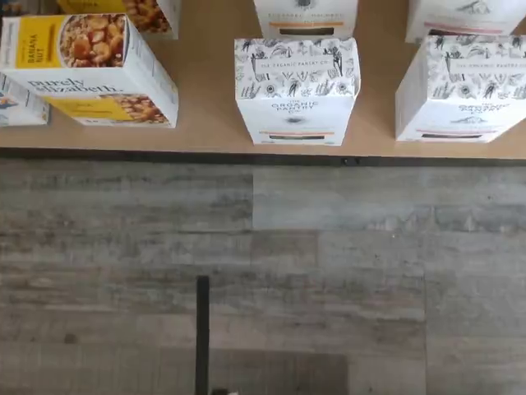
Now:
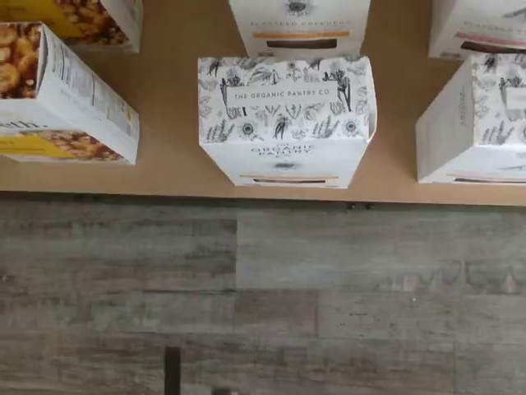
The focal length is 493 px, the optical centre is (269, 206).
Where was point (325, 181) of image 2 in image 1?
[324, 137]
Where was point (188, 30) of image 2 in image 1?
[216, 22]
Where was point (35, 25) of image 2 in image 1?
[120, 15]
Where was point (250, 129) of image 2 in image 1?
[272, 89]
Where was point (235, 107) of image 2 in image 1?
[261, 73]
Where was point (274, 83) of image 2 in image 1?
[288, 56]
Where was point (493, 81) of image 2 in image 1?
[441, 55]
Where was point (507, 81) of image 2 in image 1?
[451, 54]
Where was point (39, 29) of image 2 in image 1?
[124, 18]
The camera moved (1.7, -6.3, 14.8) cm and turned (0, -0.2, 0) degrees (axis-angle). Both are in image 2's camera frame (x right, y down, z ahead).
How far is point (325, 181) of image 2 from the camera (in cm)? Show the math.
Same point in image 1: (324, 137)
Lens distortion: small
Without the rotation = (324, 137) rotated by (0, 0.2, 0) degrees = (326, 137)
Parallax in y = 137 - 181 = -44 px
Pixels from centre = 137 - 206 = -69 px
Depth = (focal length * move down - pixels from centre * move ahead) / parallax = (493 * (-6.3) - (-69) * 14.8) / (-44) = (-3105.9 - (-1021.2)) / (-44) = -2084.7 / (-44) = 47.4 cm
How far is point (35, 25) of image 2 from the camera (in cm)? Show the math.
Same point in image 1: (120, 15)
Lens distortion: small
Without the rotation = (120, 15) rotated by (0, 0.2, 0) degrees = (122, 15)
Parallax in x = 122 - 35 = 87 px
Pixels from centre = 122 - 269 = -147 px
Depth = (focal length * move right - pixels from centre * move ahead) / parallax = (493 * 1.7 - (-147) * 14.8) / 87 = (838.1 - (-2175.6)) / 87 = 3013.7 / 87 = 34.6 cm
